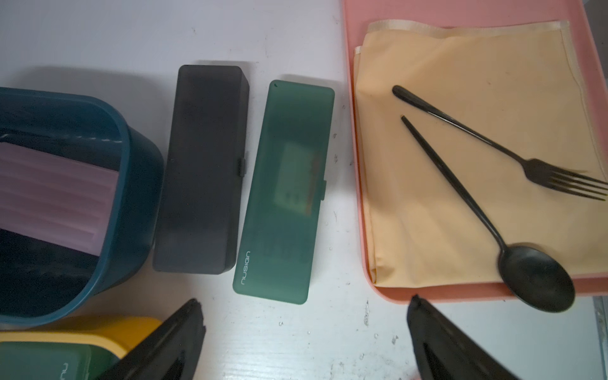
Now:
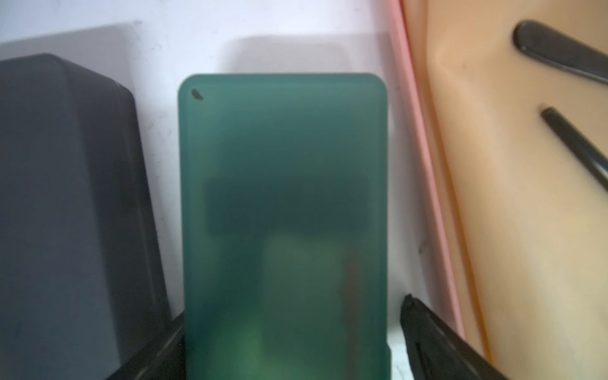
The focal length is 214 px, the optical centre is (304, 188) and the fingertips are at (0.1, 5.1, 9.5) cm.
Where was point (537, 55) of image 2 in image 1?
[401, 97]
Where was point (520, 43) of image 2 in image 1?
[394, 92]
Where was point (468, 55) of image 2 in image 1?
[373, 92]
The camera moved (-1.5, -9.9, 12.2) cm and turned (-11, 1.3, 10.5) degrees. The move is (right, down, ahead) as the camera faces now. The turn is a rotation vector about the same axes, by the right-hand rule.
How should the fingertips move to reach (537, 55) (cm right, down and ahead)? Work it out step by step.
In image 1: (401, 97)
Lens distortion: small
Without the rotation = (401, 97) rotated by (11, -1.3, -10.5) degrees = (382, 26)
Shift in x = 382 - 537 = -155 px
Pixels from centre = 382 - 304 = 78 px
Depth = (focal length * move right - pixels from centre * move ahead) / shift = (214 * (-1.5) - 78 * 12.2) / (-155) = (-321 - 951.6) / (-155) = -1272.6 / (-155) = 8.2 cm
Right of the camera ~ 9.0 cm
Down from the camera ~ -4.8 cm
From the fingertips = (right, down, depth) - fingertips = (9.0, -4.8, 8.2) - (0.1, 5.1, 9.5) = (8.9, -9.9, -1.3) cm
Would the fingertips close on that exact spot? no
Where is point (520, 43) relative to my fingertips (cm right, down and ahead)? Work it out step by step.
In image 1: (394, 92)
Lens distortion: small
Without the rotation = (394, 92) rotated by (11, -1.3, -10.5) degrees = (374, 22)
Shift in x = 374 - 520 = -146 px
Pixels from centre = 374 - 304 = 70 px
Depth = (focal length * move right - pixels from centre * move ahead) / shift = (214 * (-1.5) - 70 * 12.2) / (-146) = (-321 - 854) / (-146) = -1175 / (-146) = 8.0 cm
Right of the camera ~ 8.1 cm
Down from the camera ~ -5.0 cm
From the fingertips = (right, down, depth) - fingertips = (8.1, -5.0, 8.0) - (0.1, 5.1, 9.5) = (8.0, -10.1, -1.5) cm
Would the fingertips close on that exact spot? no
